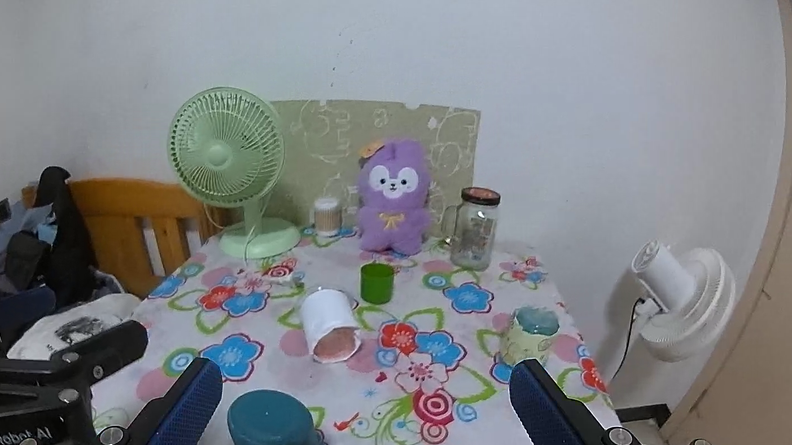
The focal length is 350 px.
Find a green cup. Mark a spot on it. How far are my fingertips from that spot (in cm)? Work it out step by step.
Where the fingertips would meet: pixel (368, 358), depth ≈ 12.9 cm
Green cup: pixel (378, 276), depth ≈ 54.8 cm
Forward = object depth − fingertip depth = 54.8 − 12.9 = 41.9 cm
Right of the fingertips ≈ 1.9 cm
Down from the fingertips ≈ -1.5 cm
Straight-line distance = √(forward² + right² + down²) = √(41.9² + 1.9² + (-1.5)²) = 42.0 cm
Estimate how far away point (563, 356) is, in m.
0.414
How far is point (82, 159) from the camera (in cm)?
76.8
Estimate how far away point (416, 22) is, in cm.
55.7
